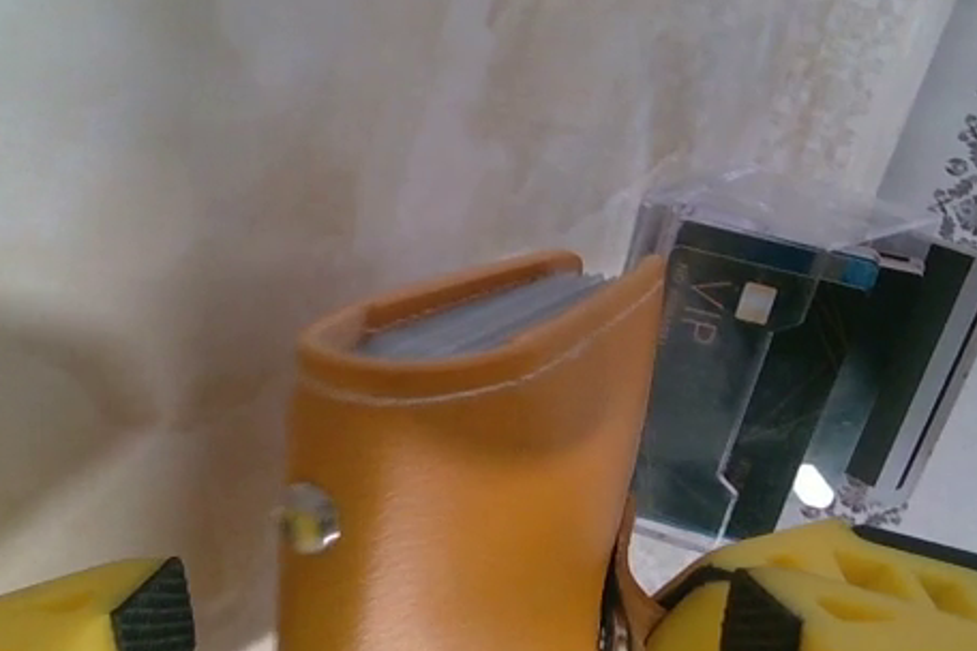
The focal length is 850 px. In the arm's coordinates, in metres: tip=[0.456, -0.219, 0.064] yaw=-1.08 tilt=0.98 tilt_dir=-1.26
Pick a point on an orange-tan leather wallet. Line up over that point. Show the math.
Orange-tan leather wallet: at (457, 487)
Going straight down, the gripper lands at: (458, 603)
Offset right in the picture ≈ 0.003 m
Offset up in the picture ≈ 0.016 m
Picture right, in the arm's axes = (cos(yaw), sin(yaw)) = (cos(-1.08), sin(-1.08)) = (0.471, -0.882)
Picture up, in the arm's axes = (-sin(yaw), cos(yaw)) = (0.882, 0.471)
Move = offset right × picture right + offset up × picture up = 0.003 × (0.471, -0.882) + 0.016 × (0.882, 0.471) = (0.016, 0.005) m
Target = tip + move = (0.456, -0.219) + (0.016, 0.005) = (0.472, -0.214) m
Distance to move = √(0.016² + 0.005²) = 0.017 m
Lined up before the move (within 0.02 m)? 0.017 < 0.02, so yes
